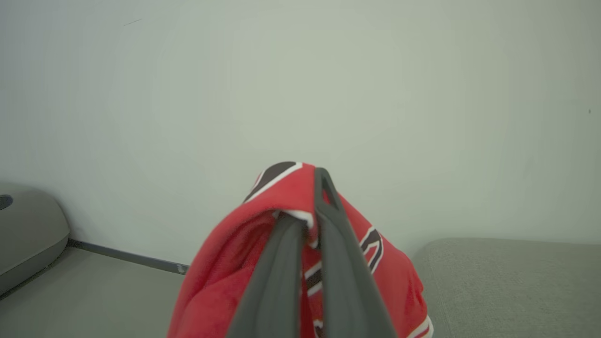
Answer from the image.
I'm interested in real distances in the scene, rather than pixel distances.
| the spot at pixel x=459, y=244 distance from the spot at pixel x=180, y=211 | 78 centimeters |
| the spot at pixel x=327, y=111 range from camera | 52 centimeters |
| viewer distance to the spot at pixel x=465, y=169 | 47 centimeters |
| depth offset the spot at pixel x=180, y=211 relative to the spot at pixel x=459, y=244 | 33 centimeters |
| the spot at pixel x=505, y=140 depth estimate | 43 centimeters |
